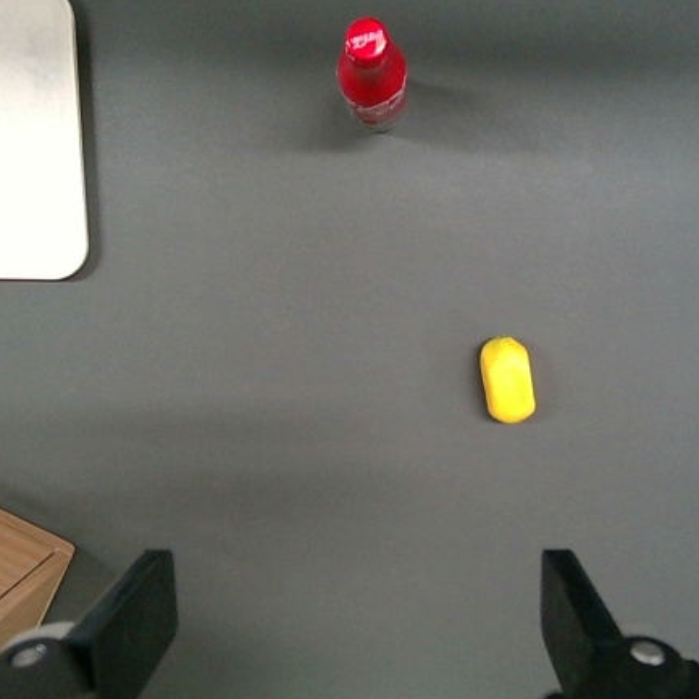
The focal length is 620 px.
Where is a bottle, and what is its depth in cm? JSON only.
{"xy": [370, 68], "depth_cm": 40.1}
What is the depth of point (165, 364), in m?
0.605
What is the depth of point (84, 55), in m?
0.558
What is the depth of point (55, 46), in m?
0.556
